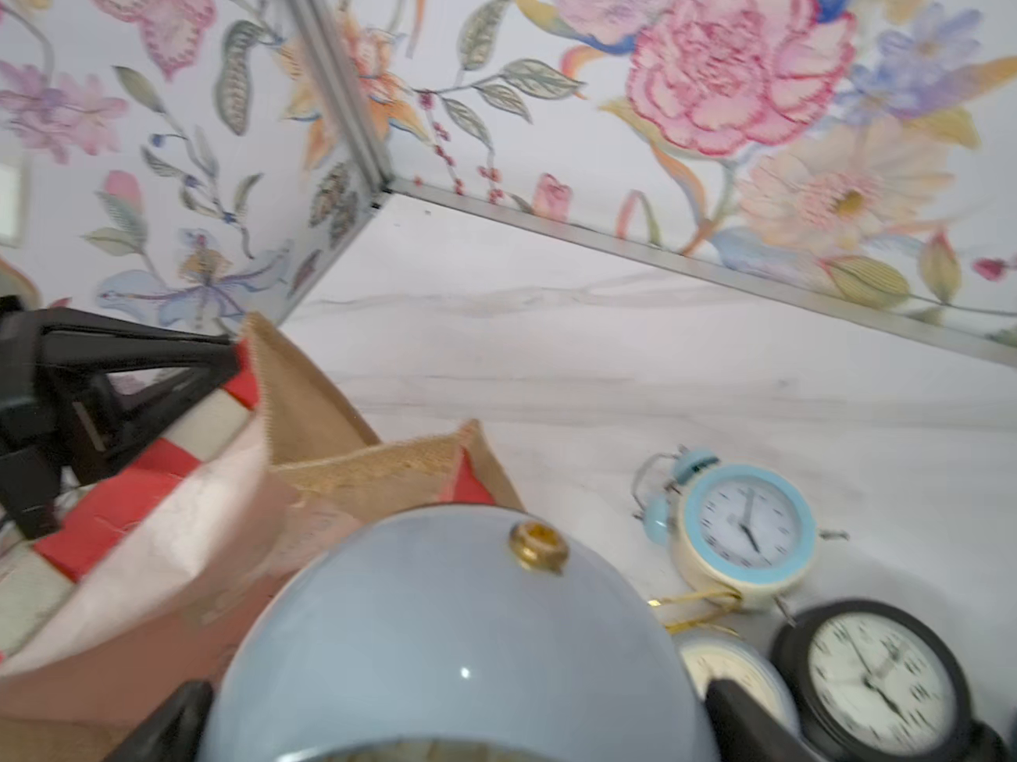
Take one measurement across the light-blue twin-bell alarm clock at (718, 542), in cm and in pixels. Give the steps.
Real size: about 8.8 cm
Opposite edges: (689, 584), (770, 470)
Apparent size = sqrt((770 - 689)^2 + (584 - 470)^2) = 140 px
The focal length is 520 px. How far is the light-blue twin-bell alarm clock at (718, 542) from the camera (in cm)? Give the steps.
Distance = focal length * real size / apparent size = 520 * 8.8 / 140 = 32.7 cm
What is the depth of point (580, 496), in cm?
42.8
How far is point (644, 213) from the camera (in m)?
0.525
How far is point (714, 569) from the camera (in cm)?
32.7
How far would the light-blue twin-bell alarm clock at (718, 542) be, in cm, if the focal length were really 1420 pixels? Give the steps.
Distance = focal length * real size / apparent size = 1420 * 8.8 / 140 = 89.3 cm
